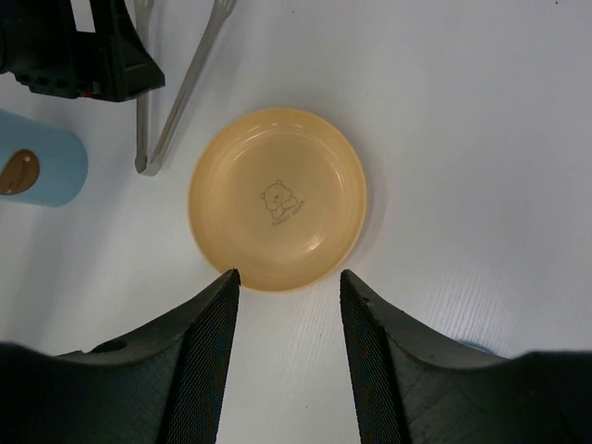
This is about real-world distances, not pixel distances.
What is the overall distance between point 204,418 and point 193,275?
0.35 m

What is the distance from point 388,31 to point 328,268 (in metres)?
0.27

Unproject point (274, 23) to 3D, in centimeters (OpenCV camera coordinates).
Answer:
(-2.6, -23.9, 42.6)

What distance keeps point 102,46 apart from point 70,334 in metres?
0.37

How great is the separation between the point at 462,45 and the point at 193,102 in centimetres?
30.9

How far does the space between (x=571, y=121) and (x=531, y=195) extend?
0.263 feet

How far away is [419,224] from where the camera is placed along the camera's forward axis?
0.37 m

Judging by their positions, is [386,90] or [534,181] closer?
[534,181]

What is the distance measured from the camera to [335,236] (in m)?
0.39

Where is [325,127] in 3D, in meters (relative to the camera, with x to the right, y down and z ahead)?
(0.031, -0.102, 0.379)

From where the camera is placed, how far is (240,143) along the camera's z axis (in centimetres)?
41.1

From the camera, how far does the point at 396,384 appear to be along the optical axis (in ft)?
0.23

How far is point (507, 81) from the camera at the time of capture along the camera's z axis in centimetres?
36.2

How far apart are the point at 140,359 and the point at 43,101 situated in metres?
0.58

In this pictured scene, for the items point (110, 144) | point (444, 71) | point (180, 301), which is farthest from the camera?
point (110, 144)

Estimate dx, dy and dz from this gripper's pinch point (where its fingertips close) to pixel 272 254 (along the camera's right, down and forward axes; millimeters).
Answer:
(-22, 13, 253)

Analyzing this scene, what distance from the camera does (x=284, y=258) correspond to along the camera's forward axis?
1.305ft

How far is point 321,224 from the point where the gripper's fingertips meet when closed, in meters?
0.24

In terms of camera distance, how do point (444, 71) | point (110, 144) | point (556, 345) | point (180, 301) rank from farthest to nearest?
point (110, 144), point (180, 301), point (444, 71), point (556, 345)

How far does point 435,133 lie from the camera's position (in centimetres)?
37.5

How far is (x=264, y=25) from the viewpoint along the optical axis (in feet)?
1.41

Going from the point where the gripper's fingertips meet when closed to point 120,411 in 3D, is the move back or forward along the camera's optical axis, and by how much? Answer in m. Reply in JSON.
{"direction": "back", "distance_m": 0.095}

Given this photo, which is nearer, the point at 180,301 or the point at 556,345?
the point at 556,345

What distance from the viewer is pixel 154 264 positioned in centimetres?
44.2

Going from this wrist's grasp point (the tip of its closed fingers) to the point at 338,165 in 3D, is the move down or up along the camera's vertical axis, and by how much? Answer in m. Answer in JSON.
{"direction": "up", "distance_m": 0.084}

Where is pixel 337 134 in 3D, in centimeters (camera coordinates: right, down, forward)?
(4.2, -9.3, 37.4)
